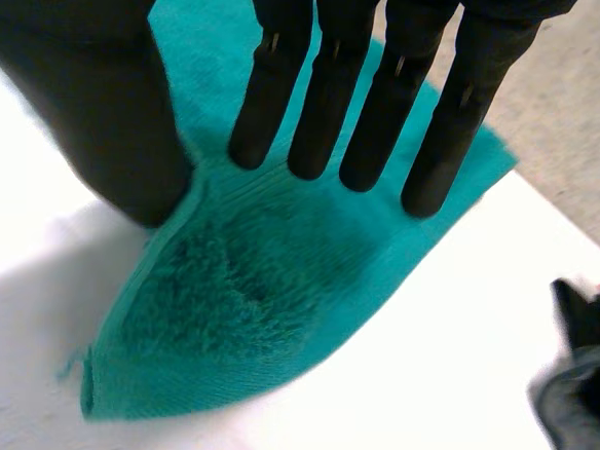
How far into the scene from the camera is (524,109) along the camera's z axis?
1.711 feet

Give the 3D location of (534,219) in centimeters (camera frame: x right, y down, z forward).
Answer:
(23.6, -0.6, 41.3)

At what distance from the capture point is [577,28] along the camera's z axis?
471mm

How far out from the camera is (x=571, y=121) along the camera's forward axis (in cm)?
50.1

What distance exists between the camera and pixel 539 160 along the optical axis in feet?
1.739

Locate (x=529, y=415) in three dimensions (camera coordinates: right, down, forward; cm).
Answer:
(10.4, 8.6, 18.5)

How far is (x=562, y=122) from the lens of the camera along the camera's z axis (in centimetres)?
50.5

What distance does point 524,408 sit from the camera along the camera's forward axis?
0.187 m

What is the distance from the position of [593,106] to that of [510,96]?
90mm

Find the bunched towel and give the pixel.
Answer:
(239,291)

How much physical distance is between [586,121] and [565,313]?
0.331 m

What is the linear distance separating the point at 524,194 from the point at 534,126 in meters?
0.115

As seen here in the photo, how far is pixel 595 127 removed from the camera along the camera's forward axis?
19.42 inches

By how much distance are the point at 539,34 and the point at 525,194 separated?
7.73 inches

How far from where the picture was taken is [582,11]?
0.465m
